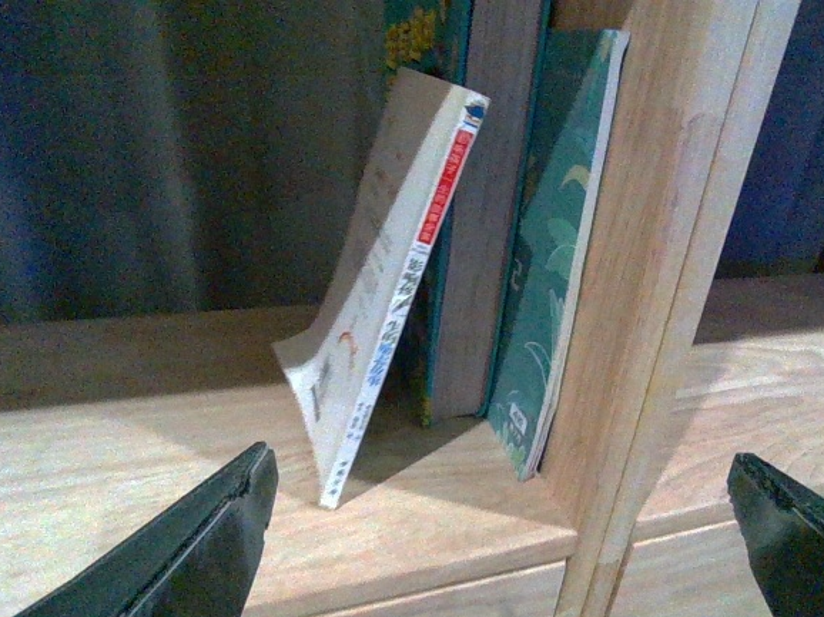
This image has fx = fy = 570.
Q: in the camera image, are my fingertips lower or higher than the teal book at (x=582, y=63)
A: The fingertips are lower in the camera image.
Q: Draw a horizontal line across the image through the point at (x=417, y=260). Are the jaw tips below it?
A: Yes.
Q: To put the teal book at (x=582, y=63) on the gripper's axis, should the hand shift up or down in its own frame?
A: Move the gripper up.
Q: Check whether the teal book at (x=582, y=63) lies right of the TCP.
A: yes
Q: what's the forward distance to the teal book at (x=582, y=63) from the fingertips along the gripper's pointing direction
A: 186 millimeters along the approach axis.
